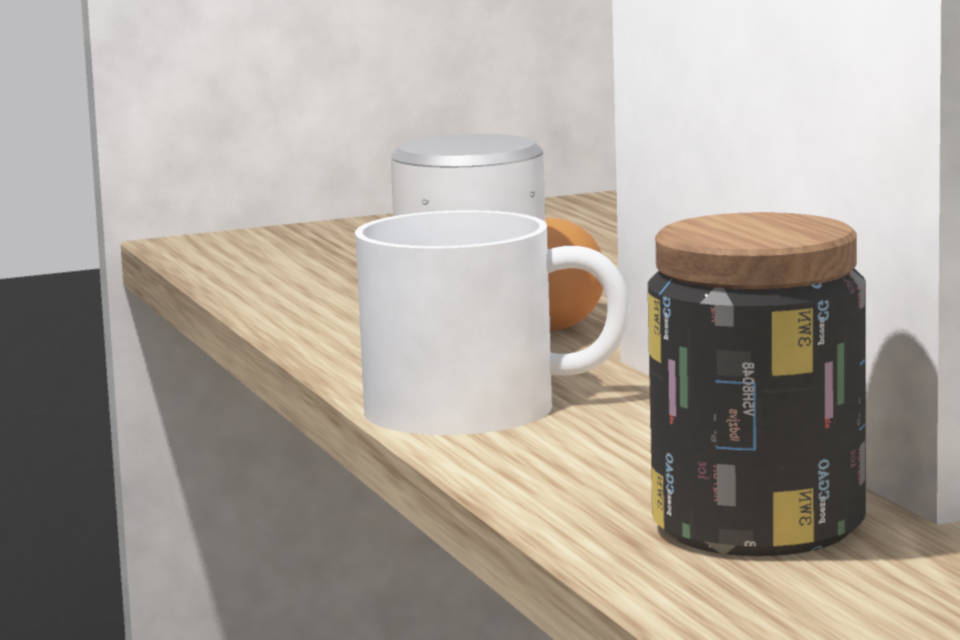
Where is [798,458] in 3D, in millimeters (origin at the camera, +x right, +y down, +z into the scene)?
(118, 51, 933)

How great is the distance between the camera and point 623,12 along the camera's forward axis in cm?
119.5

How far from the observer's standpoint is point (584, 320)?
133.3 centimetres

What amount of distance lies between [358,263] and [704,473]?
0.26 metres

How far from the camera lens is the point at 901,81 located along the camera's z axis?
0.96 meters

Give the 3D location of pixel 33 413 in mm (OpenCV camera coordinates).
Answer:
(-777, 163, 4390)

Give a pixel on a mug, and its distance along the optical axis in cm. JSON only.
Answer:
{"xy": [468, 320], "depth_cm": 111.3}

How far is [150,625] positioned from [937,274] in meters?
0.82

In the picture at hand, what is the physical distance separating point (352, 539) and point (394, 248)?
60.3cm

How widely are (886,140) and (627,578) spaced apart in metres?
0.20

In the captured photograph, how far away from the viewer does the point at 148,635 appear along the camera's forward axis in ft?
5.41

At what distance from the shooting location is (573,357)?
115.5cm

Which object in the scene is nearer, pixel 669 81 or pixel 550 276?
pixel 669 81

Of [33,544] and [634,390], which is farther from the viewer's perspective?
[33,544]

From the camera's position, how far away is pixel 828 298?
36.41 inches

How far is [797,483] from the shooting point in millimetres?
935

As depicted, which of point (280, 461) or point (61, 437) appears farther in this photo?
point (61, 437)

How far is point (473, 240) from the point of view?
1188 millimetres
